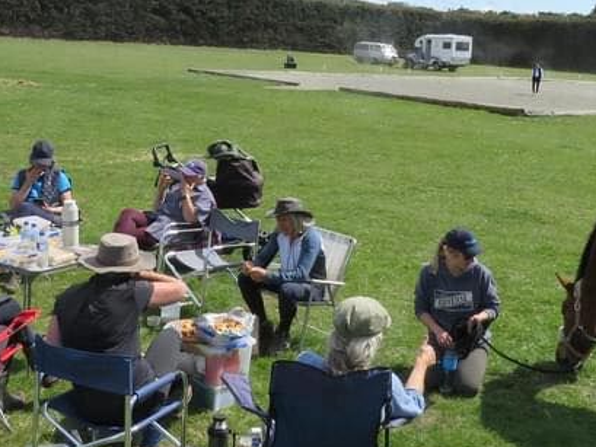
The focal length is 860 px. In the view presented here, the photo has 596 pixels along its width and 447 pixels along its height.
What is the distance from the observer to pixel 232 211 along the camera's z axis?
11065 millimetres

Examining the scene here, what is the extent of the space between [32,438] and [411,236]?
6.10 m

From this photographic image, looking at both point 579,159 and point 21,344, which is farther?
point 579,159

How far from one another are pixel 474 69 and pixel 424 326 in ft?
158

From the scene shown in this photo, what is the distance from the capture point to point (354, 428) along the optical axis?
426 centimetres

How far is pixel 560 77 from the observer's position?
4686 centimetres

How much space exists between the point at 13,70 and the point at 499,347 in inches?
945

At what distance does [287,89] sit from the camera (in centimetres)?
2787

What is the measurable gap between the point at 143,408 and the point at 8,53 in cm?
3430

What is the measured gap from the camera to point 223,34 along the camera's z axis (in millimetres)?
55381

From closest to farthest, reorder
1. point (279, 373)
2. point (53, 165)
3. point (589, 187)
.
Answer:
point (279, 373), point (53, 165), point (589, 187)

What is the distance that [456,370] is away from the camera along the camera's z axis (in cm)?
617

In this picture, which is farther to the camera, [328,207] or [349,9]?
[349,9]

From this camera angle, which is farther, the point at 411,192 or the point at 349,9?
the point at 349,9

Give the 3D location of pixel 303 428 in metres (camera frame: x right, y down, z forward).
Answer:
(0.03, 1.00, 4.29)

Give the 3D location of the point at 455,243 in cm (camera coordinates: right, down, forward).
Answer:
(111, 14, 602)

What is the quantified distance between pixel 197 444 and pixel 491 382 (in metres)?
2.35

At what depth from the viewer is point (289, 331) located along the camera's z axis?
7102mm

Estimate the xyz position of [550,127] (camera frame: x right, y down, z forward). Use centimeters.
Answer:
(664, -253, 2224)

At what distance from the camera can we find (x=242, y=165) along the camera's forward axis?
30.4 ft

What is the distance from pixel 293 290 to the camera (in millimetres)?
6840

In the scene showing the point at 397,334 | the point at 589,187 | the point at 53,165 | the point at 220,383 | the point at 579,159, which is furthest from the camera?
the point at 579,159

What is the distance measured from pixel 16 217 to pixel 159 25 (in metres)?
46.6
